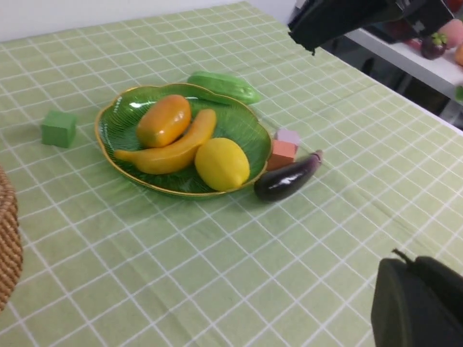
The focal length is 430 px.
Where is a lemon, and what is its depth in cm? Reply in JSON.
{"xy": [221, 159], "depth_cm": 54.5}
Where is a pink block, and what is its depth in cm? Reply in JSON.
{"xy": [287, 138], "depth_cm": 63.3}
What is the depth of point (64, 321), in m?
0.43
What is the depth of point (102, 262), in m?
0.49
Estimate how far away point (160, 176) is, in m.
0.58
